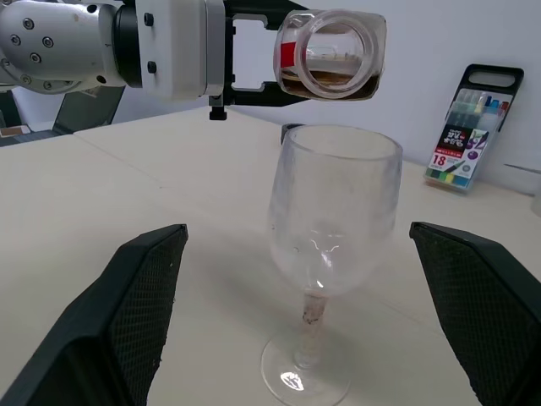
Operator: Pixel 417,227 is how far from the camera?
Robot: Approx. 10.0 cm.
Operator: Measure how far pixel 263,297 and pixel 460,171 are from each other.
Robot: Approx. 39.1 cm.
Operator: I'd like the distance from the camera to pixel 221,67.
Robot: Approx. 18.3 cm.
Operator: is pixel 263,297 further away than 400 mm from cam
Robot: No.
